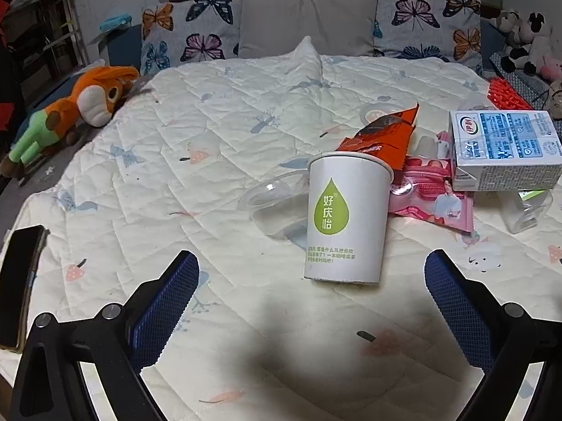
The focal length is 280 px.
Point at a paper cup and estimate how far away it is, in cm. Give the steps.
Position in the image: (349, 183)
Edge pixels: (343, 281), (352, 152)
Apparent size = sqrt((352 - 343)**2 + (281 - 152)**2) = 129 px
Real size ~ 8.3 cm
Depth = focal length * real size / apparent size = 280 * 8.3 / 129 = 18.0 cm
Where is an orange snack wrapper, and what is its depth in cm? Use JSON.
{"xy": [384, 138], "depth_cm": 23.5}
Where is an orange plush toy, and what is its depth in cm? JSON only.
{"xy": [99, 89], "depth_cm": 37.8}
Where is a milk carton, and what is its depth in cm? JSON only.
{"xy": [500, 151], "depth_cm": 18.7}
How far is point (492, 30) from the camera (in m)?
1.07
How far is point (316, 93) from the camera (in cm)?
41.9
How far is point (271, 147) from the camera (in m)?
0.33
